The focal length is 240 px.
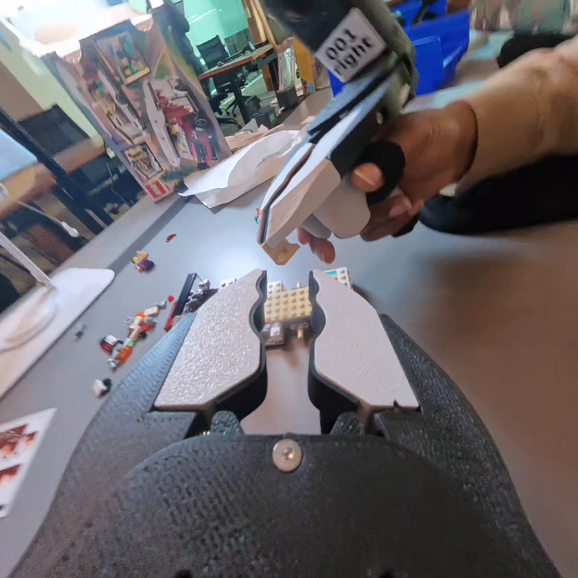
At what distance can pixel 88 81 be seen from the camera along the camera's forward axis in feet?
1.362

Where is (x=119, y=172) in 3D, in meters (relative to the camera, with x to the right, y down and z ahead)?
(-1.407, -0.968, 2.008)

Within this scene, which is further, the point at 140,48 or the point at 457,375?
the point at 140,48

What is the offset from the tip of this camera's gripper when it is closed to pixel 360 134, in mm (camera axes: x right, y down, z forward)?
(39, -74, -14)

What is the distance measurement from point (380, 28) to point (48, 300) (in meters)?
0.527

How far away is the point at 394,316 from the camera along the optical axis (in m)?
0.210

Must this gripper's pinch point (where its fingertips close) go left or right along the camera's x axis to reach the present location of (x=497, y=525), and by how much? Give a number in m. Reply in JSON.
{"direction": "right", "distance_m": 0.038}

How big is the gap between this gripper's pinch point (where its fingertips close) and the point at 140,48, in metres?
0.566

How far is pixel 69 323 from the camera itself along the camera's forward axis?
336 millimetres

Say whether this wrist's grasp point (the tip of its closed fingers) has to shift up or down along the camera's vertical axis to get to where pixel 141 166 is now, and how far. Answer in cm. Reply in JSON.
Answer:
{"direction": "up", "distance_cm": 24.9}

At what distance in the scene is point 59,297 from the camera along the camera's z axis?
39.1cm

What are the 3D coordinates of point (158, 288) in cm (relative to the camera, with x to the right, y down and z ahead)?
(-18.1, 0.0, 33.7)

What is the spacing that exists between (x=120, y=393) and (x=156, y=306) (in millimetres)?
271

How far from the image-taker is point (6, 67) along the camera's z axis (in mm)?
2930

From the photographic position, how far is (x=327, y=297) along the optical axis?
0.103 metres

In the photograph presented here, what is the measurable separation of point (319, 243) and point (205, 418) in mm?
144

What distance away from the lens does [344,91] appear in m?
0.184

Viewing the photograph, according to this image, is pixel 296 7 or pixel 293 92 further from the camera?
pixel 293 92

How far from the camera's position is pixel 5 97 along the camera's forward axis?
2.916 meters

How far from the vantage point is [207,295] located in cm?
24.5

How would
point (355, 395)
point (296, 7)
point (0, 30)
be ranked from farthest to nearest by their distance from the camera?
1. point (0, 30)
2. point (296, 7)
3. point (355, 395)

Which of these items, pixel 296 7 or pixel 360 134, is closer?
pixel 360 134

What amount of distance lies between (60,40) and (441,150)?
72.1cm

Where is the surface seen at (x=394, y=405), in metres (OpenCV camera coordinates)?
(0.028, 0.030, 0.063)

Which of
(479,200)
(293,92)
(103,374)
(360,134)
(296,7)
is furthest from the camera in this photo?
(293,92)

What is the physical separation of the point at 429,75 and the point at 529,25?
0.278m

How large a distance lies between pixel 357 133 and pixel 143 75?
0.538 meters
